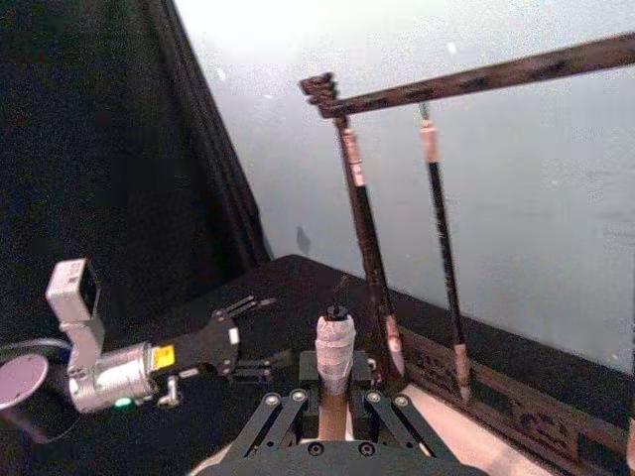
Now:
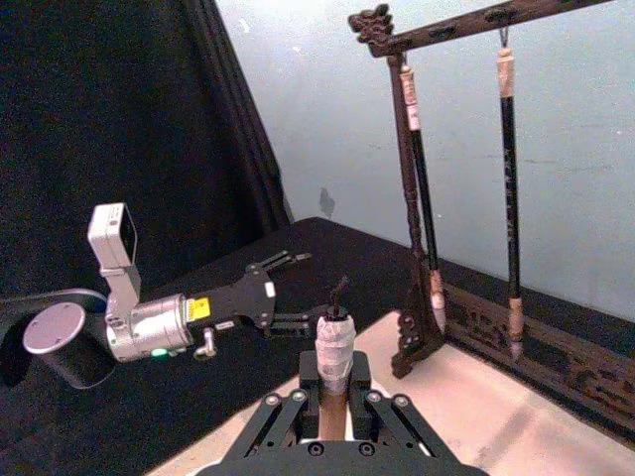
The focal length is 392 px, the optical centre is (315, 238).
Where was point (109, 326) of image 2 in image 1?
[72, 378]
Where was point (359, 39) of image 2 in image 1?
[310, 101]
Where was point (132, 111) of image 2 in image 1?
[112, 156]
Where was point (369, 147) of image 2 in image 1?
[339, 190]
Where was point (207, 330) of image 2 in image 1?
[171, 378]
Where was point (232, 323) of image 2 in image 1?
[196, 371]
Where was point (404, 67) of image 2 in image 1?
[347, 130]
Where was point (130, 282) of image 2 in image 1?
[92, 334]
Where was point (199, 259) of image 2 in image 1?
[179, 299]
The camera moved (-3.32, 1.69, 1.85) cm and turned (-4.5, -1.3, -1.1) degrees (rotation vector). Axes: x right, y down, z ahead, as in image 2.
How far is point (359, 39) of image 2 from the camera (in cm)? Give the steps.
In image 1: (310, 101)
Lens distortion: small
Without the rotation = (310, 101) rotated by (4.5, 1.3, 1.1) degrees = (322, 65)
Parallax in x = 322 - 359 = -37 px
Pixels from centre = 322 - 315 = 7 px
Depth = (focal length · move right - pixels from centre · move ahead) / parallax = (392 · (-3.32) - 7 · 1.85) / (-37) = (-1301.44 - 12.95) / (-37) = -1314.39 / (-37) = 35.5 cm
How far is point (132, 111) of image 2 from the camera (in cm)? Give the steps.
In image 1: (112, 156)
Lens distortion: small
Without the rotation = (112, 156) rotated by (4.5, 1.3, 1.1) degrees = (121, 121)
Parallax in x = 121 - 132 = -11 px
Pixels from centre = 121 - 315 = -194 px
Depth = (focal length · move right - pixels from centre · move ahead) / parallax = (392 · (-3.32) - (-194) · 1.85) / (-11) = (-1301.44 - (-358.9)) / (-11) = -942.54 / (-11) = 85.7 cm
